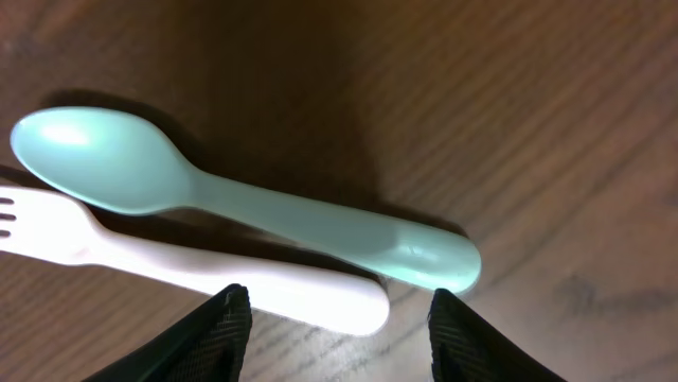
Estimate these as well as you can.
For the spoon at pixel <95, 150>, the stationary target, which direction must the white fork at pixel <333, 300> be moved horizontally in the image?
left
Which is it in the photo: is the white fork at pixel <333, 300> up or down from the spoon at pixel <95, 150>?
down
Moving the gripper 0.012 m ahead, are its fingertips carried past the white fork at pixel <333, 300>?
nope
